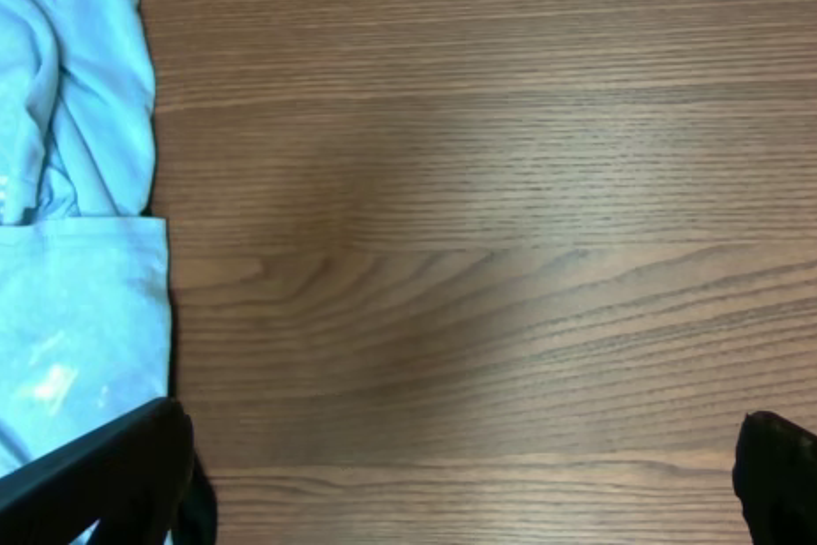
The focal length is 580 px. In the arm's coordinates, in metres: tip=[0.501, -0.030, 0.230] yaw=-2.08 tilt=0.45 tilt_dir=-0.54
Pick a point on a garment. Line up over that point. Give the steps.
Garment: pixel (36, 321)
Spot straight below the gripper: (459, 285)
Offset right in the image ~ -0.224 m
Offset up in the image ~ -0.020 m
Image right, in the arm's axes = (cos(yaw), sin(yaw)) = (cos(-2.08), sin(-2.08)) = (-0.487, -0.873)
Image up, in the arm's axes = (-sin(yaw), cos(yaw)) = (0.873, -0.487)
Move = offset right * image right + offset up * image up = -0.224 * (-0.487, -0.873) + (-0.020) * (0.873, -0.487) = (0.092, 0.205) m
New position = tip + move = (0.501, -0.030) + (0.092, 0.205) = (0.593, 0.175) m
Length of the move = sqrt(0.092**2 + 0.205**2) = 0.225 m
Already lined up (within 0.02 m)? 0.225 >= 0.02, so no
